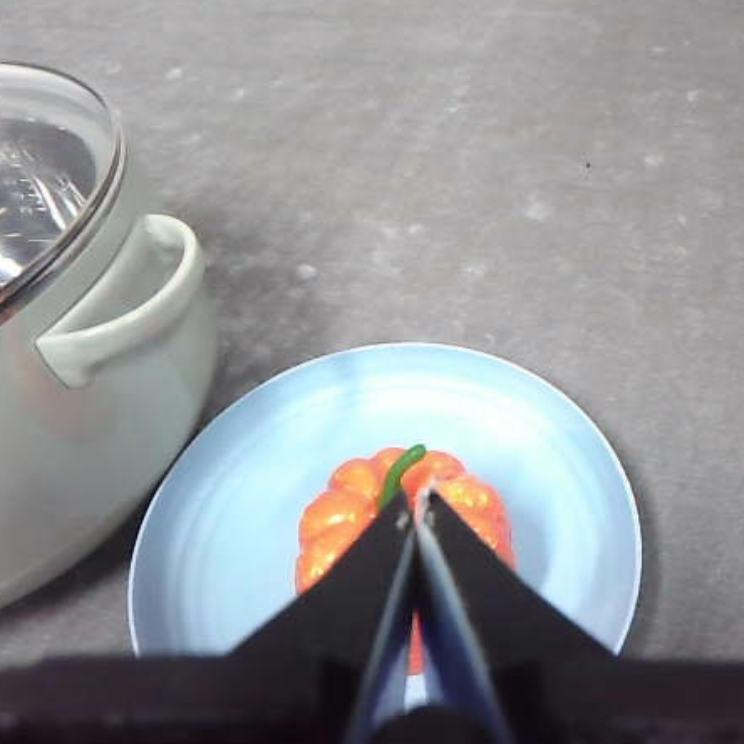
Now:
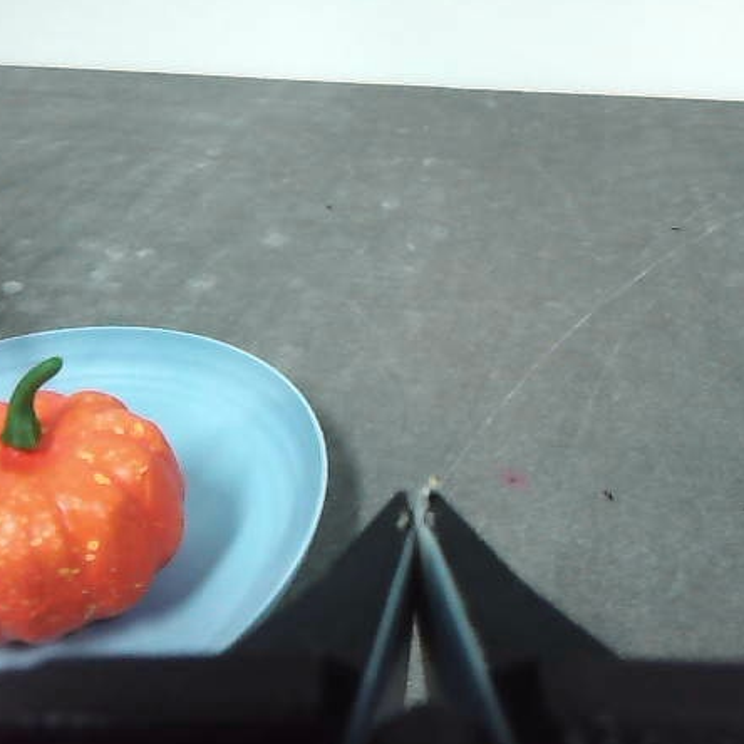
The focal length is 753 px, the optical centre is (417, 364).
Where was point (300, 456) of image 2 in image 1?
[603, 496]
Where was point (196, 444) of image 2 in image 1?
[499, 464]
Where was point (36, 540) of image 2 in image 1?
hidden
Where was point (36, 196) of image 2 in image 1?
[305, 157]
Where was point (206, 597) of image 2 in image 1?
hidden
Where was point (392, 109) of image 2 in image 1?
[645, 17]
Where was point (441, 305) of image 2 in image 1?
[722, 302]
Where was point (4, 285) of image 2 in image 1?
[299, 269]
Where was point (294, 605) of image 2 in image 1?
on the gripper
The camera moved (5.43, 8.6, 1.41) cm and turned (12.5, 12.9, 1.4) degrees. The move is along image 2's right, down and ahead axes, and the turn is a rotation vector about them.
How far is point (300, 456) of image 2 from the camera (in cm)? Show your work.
Match in image 1: (603, 496)
Lens distortion: small
Corrected for the turn = (603, 496) rotated by (-12.5, -12.9, -1.4) degrees = (441, 666)
Parallax in y = 666 - 456 = 210 px
Pixels from centre = 666 - 364 = 302 px
Depth = (focal length · move down - pixels from centre · move ahead) / parallax = (753 · 8.6 - 302 · 1.41) / 210 = (6475.8 - 425.82) / 210 = 6049.98 / 210 = 28.8 cm
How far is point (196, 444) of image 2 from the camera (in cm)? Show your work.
Match in image 1: (499, 464)
Lens distortion: small
Corrected for the turn = (499, 464) rotated by (-12.5, -12.9, -1.4) degrees = (333, 640)
Parallax in y = 640 - 444 = 196 px
Pixels from centre = 640 - 364 = 276 px
Depth = (focal length · move down - pixels from centre · move ahead) / parallax = (753 · 8.6 - 276 · 1.41) / 196 = (6475.8 - 389.16) / 196 = 6086.64 / 196 = 31.1 cm
